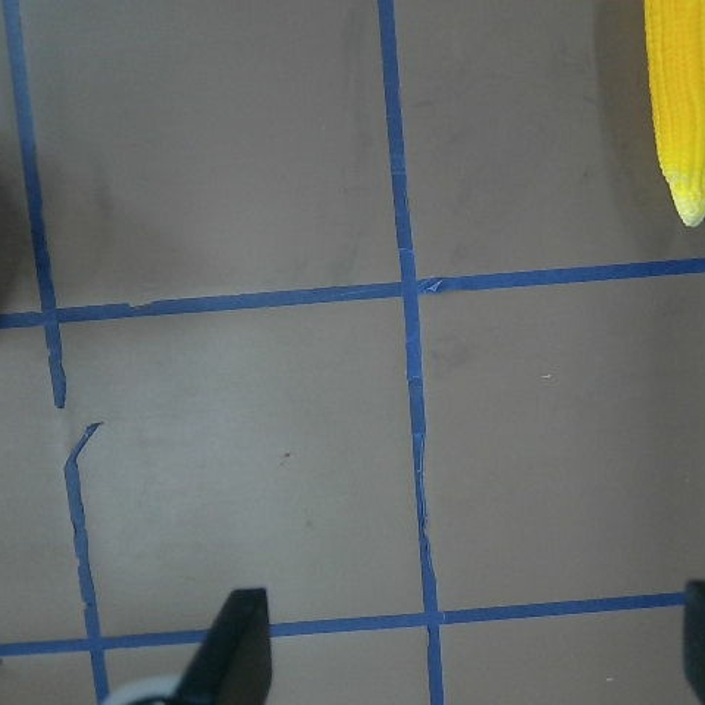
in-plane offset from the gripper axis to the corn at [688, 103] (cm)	15 to the right, 18 up
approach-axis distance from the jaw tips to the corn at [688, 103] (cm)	27
